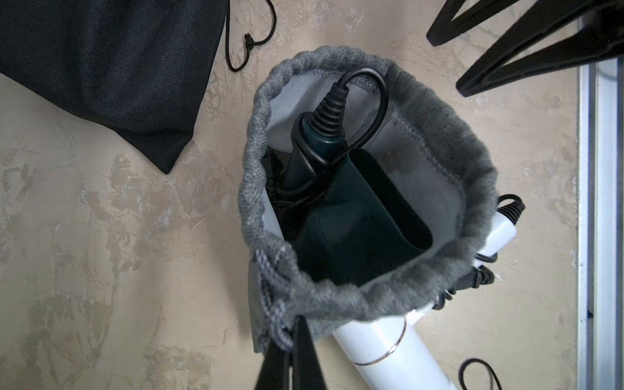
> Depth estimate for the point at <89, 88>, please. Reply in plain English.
I'd say 19.2 centimetres.
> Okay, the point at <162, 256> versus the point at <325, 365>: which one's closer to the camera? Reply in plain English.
It looks like the point at <325, 365> is nearer.
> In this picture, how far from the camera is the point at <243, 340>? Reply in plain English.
The depth is 27.3 centimetres.
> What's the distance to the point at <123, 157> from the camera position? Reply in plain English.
Approximately 26.7 centimetres.
